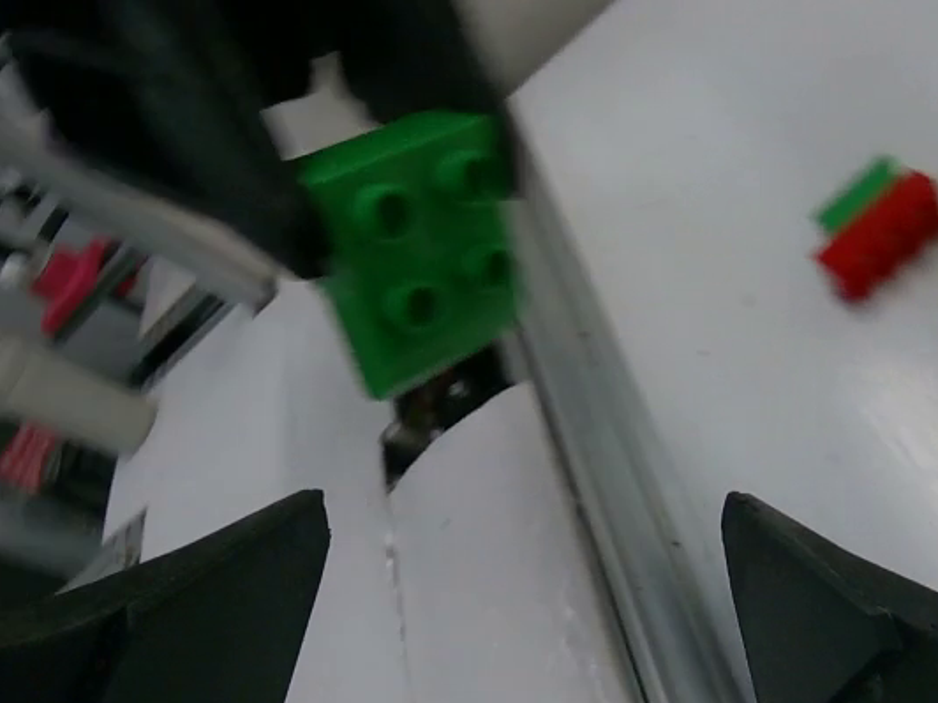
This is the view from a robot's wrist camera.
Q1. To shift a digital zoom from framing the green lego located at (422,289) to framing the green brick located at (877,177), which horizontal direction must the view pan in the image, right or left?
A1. right

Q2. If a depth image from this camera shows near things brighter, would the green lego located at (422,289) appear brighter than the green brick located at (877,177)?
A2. yes

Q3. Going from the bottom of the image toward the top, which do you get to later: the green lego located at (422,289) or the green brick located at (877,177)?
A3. the green brick

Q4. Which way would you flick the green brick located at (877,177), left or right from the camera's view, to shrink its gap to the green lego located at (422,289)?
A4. left

